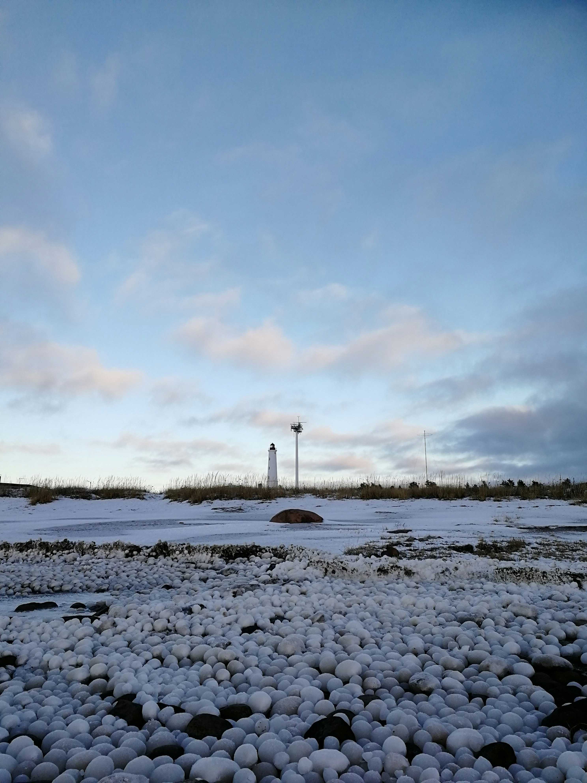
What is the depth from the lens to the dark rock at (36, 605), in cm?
370.1
